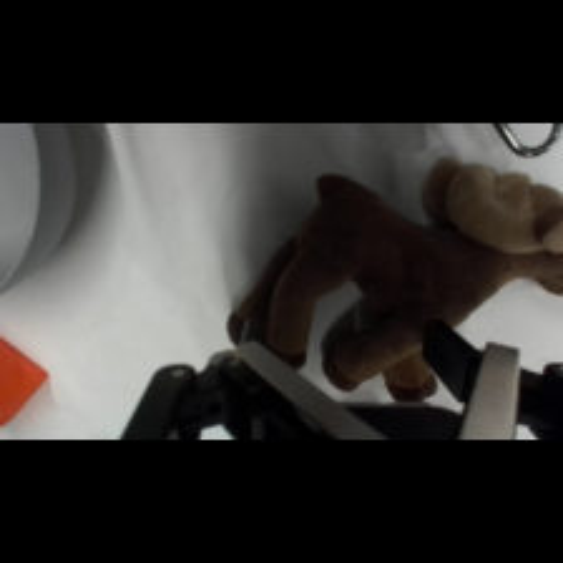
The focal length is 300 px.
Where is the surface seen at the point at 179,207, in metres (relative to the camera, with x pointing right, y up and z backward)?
(-0.066, 0.050, -0.196)

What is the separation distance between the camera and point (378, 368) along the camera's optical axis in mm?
179

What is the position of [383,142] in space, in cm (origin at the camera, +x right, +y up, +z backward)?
(6.1, 8.7, -18.4)

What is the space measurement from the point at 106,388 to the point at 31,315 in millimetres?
74

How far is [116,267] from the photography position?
0.206m

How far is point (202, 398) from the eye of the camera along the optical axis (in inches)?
3.89

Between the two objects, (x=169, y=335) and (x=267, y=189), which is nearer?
(x=267, y=189)

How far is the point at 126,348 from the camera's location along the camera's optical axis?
219 millimetres

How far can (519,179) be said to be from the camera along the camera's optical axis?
15.1cm

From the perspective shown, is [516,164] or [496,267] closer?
[496,267]

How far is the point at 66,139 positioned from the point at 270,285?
0.439 feet

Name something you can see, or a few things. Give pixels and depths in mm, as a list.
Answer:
- small dark brown plush deer (390, 270): 159 mm
- round light grey bowl (43, 189): 140 mm
- white worktop (164, 265): 204 mm

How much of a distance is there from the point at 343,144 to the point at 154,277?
0.149 metres

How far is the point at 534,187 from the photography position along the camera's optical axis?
152 mm

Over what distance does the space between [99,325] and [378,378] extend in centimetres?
20.3

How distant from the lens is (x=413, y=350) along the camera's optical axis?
172mm

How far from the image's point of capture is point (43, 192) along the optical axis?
0.140m

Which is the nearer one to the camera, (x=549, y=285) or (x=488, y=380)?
(x=488, y=380)
